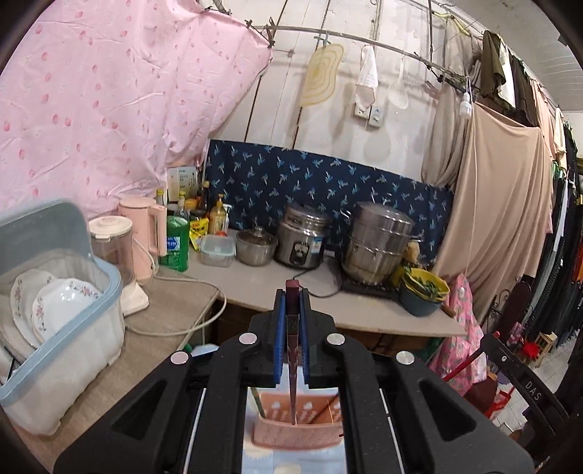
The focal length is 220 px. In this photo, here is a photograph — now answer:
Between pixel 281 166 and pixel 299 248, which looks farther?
pixel 281 166

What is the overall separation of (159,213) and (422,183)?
1.263 m

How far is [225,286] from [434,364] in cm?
106.6

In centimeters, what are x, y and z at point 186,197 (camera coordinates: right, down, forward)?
(-54.2, -19.8, 104.6)

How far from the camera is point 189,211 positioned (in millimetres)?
986

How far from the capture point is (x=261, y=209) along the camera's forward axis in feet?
4.090

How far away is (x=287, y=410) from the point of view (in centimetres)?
31.9

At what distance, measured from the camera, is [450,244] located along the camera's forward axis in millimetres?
1038

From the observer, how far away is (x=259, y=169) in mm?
1159

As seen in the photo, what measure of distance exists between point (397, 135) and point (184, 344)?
4.671 feet

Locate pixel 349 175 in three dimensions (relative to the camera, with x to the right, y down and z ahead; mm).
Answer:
(303, -322, 1121)

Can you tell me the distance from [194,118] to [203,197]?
40.4cm

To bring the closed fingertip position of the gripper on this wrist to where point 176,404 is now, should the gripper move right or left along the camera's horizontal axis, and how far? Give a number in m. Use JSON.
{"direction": "left", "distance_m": 0.030}

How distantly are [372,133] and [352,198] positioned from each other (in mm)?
421

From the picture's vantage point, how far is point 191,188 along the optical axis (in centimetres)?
109.3

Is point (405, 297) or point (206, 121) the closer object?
point (405, 297)

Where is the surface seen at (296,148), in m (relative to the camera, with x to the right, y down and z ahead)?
(0.024, -0.502, 1.207)

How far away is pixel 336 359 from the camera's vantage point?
0.067 meters

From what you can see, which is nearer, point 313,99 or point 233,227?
point 313,99

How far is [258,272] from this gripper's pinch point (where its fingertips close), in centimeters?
79.8

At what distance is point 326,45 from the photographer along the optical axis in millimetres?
836

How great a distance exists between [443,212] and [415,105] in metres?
0.692

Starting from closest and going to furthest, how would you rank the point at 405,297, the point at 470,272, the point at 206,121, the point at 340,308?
the point at 340,308
the point at 405,297
the point at 206,121
the point at 470,272

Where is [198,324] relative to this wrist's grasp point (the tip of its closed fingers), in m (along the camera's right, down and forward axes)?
(-0.248, 0.196, 0.391)

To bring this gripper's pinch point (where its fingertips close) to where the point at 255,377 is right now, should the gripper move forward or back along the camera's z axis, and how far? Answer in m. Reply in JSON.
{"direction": "back", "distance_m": 0.069}

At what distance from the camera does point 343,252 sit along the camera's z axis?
0.982 meters

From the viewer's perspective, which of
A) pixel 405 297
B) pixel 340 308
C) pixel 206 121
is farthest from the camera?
pixel 206 121
